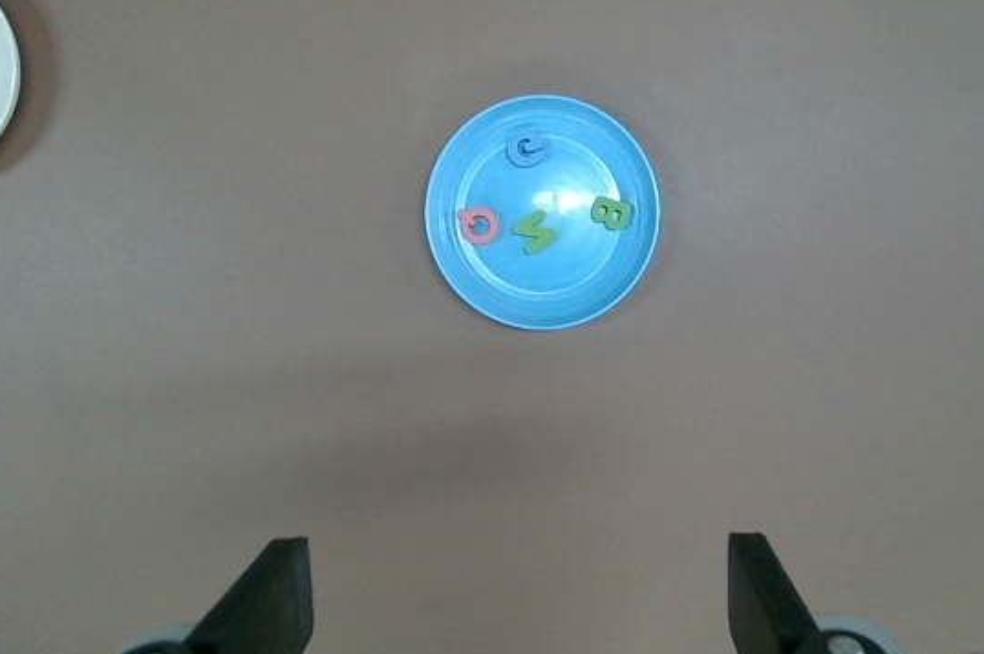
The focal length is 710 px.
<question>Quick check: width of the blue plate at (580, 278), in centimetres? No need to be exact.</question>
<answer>about 20 centimetres</answer>
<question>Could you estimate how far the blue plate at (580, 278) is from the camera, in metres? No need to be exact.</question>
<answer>about 0.62 metres</answer>
